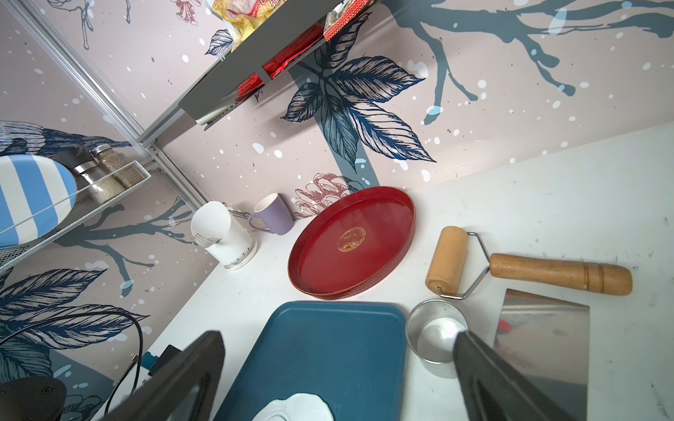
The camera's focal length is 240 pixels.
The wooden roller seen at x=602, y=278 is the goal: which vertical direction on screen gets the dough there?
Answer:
Up.
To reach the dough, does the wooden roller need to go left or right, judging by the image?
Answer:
Left.
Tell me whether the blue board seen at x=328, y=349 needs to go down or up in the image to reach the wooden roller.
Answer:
Up.
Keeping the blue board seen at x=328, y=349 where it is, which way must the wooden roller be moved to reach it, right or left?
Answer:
Left.
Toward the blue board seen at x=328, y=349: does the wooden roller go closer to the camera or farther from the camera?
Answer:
Farther.
